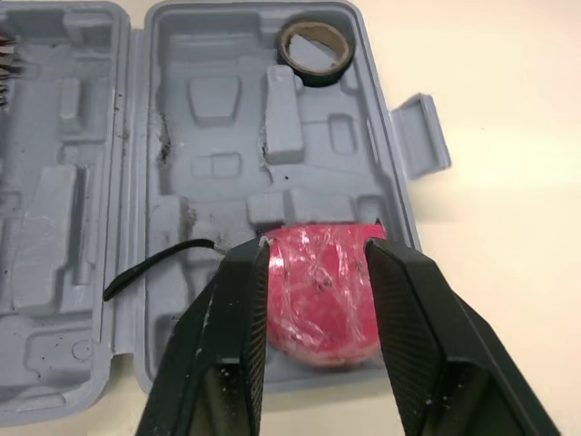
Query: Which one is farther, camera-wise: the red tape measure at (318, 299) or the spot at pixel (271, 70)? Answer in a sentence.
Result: My answer is the spot at pixel (271, 70).
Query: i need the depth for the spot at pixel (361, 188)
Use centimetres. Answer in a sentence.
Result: I'd estimate 17.7 centimeters.
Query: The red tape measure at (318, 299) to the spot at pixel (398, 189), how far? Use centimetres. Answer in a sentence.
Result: I'd say 6.4 centimeters.
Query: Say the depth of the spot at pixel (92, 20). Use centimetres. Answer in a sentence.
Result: It's 18.6 centimeters away.
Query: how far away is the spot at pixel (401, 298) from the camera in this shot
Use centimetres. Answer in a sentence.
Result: It's 7.2 centimeters away.
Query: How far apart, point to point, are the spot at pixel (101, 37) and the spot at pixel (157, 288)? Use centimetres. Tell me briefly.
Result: Somewhere around 14.3 centimeters.
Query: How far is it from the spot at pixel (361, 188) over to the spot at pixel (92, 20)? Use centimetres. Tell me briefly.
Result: Around 16.6 centimeters.
